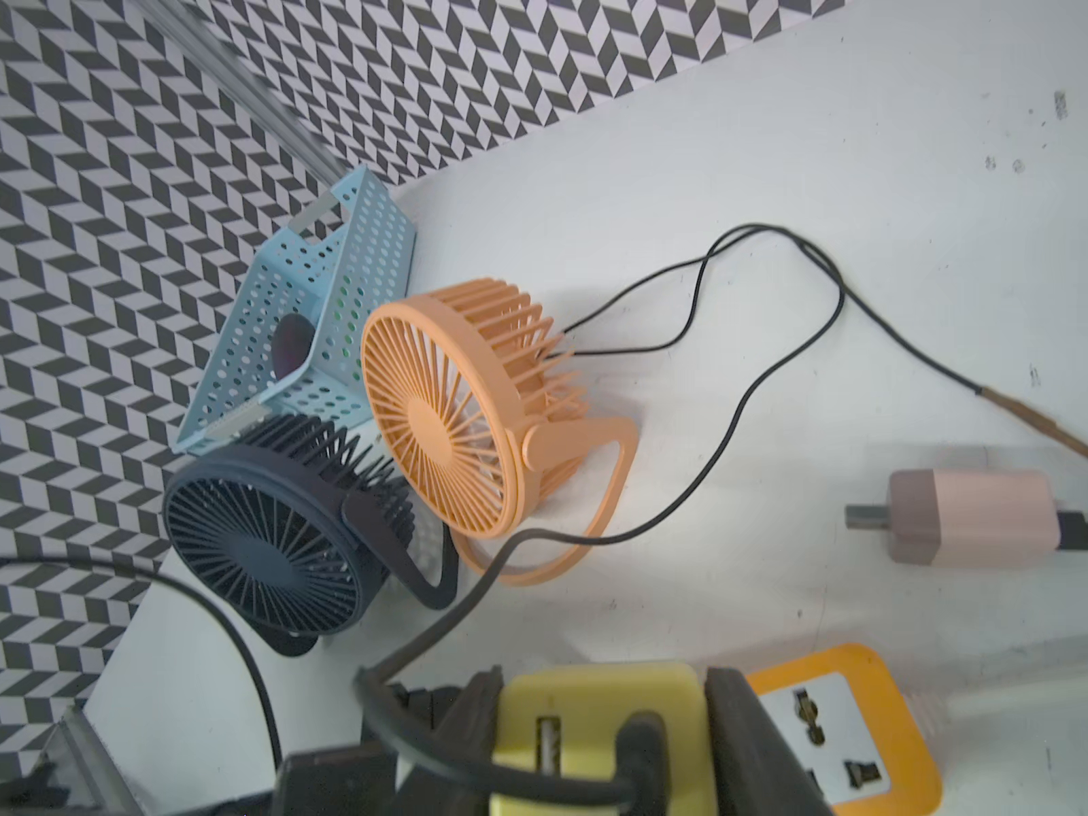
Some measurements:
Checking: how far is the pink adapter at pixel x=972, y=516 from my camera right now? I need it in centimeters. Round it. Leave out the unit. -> 16
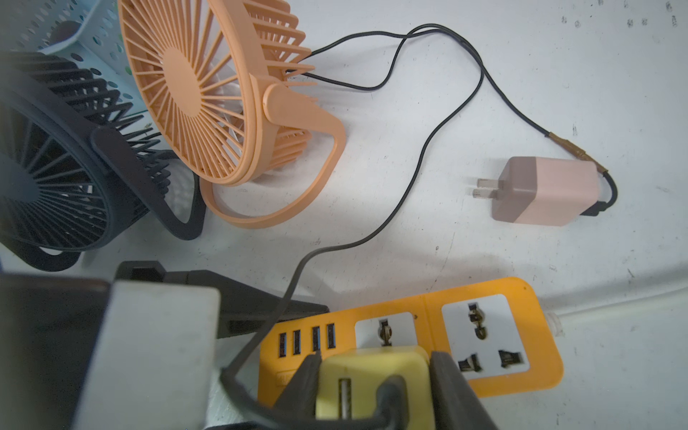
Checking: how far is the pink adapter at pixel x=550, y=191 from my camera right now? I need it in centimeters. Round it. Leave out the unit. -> 14
